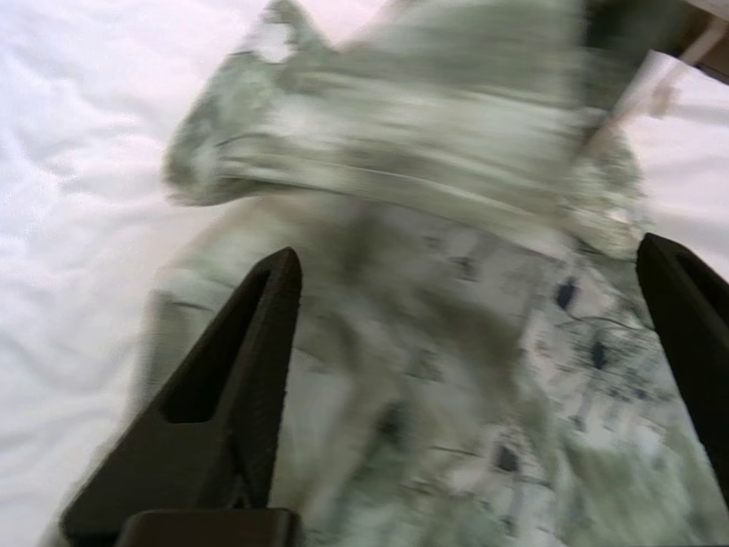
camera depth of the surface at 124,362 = 0.372 m.
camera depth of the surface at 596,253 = 0.345 m.
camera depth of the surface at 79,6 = 0.488 m.
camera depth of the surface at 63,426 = 0.364 m.
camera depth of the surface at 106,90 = 0.454 m.
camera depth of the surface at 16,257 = 0.411 m.
